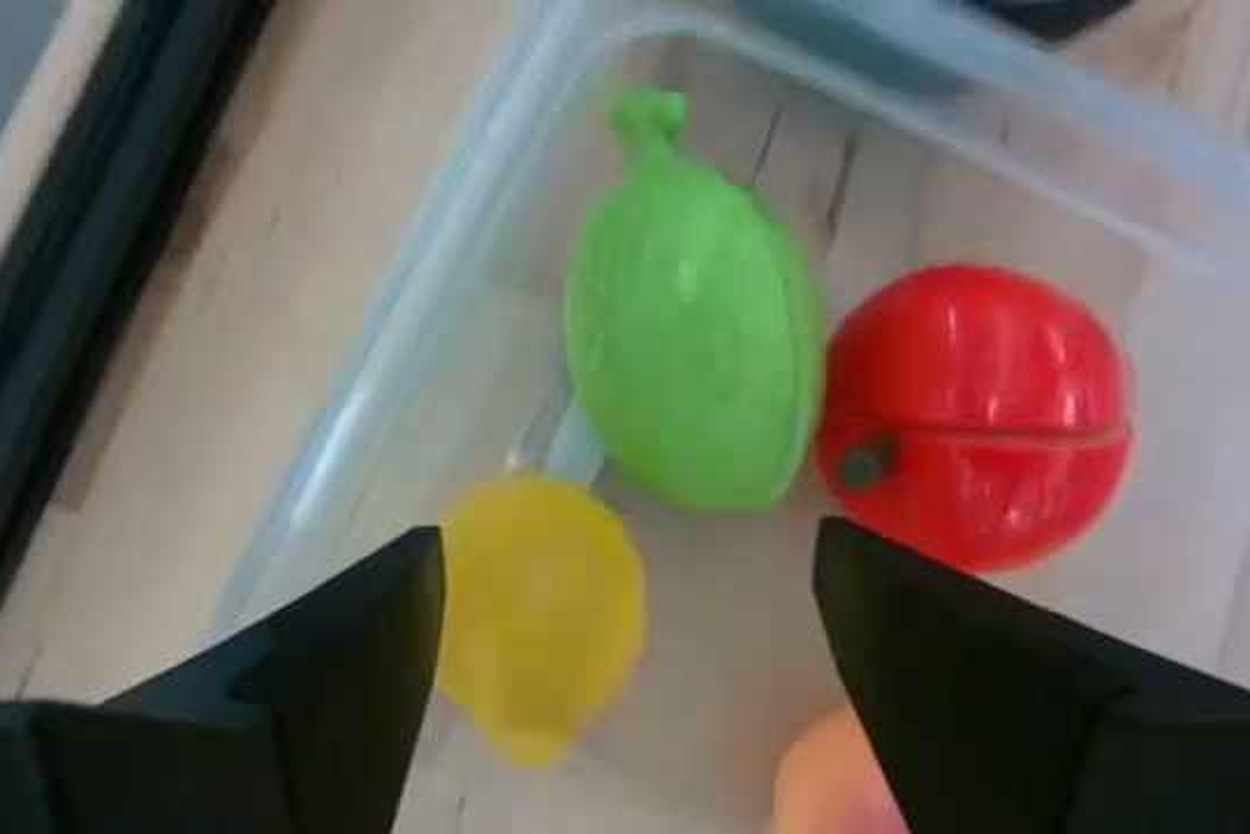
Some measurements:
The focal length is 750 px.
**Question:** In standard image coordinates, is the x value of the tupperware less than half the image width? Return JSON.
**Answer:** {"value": "no"}

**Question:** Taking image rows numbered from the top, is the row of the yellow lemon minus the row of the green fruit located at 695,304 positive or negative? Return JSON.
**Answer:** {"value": "positive"}

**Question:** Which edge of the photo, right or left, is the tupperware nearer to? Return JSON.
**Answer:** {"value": "right"}

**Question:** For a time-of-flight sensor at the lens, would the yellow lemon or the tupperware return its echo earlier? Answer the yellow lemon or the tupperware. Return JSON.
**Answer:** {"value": "the yellow lemon"}

